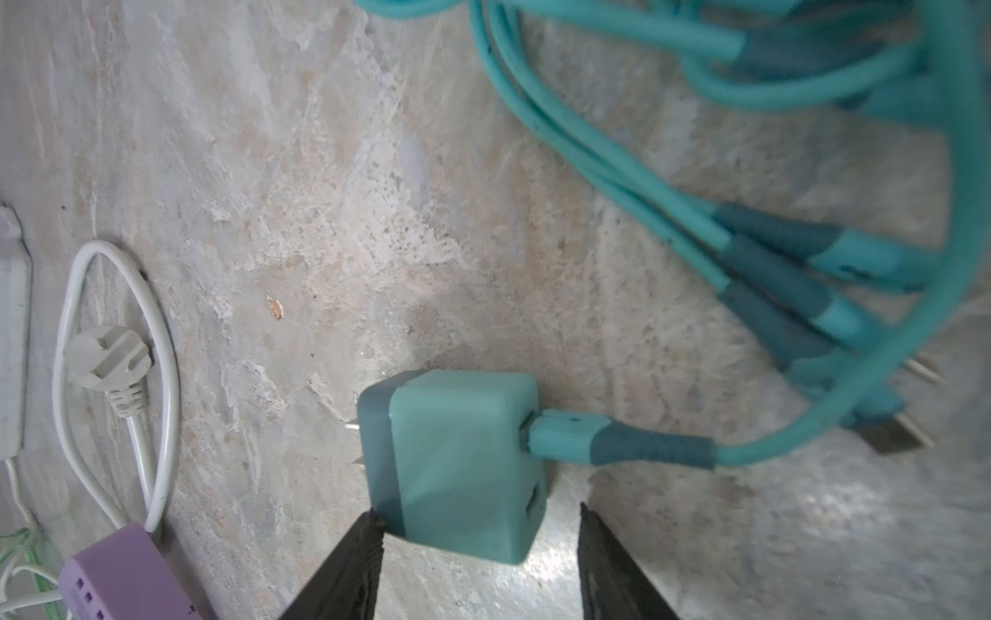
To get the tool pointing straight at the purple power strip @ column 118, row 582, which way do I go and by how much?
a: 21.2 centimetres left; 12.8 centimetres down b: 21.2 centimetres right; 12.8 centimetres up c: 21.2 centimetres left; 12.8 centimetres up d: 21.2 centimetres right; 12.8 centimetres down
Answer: a
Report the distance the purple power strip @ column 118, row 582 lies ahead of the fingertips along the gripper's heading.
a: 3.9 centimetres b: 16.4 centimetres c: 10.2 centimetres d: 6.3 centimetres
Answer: d
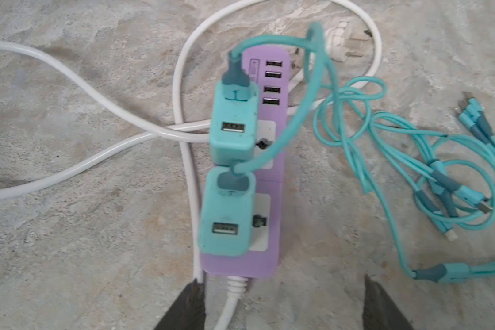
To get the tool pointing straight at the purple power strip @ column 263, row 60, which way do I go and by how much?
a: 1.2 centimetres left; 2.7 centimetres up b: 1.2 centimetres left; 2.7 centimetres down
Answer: a
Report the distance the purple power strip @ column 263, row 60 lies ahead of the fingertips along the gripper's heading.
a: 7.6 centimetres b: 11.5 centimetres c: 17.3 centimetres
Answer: c
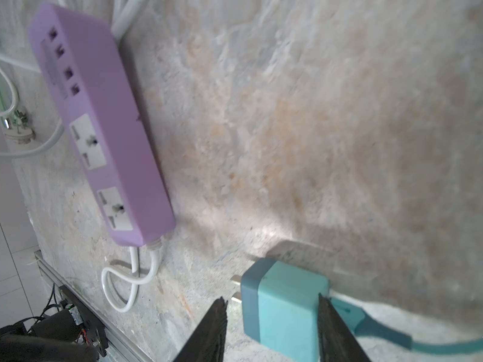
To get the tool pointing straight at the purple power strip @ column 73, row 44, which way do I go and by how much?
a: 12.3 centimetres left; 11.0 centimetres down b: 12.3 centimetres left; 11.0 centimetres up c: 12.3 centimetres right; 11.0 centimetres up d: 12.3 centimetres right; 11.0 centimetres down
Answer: b
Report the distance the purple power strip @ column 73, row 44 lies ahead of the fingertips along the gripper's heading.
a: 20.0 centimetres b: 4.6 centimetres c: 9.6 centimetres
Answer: c
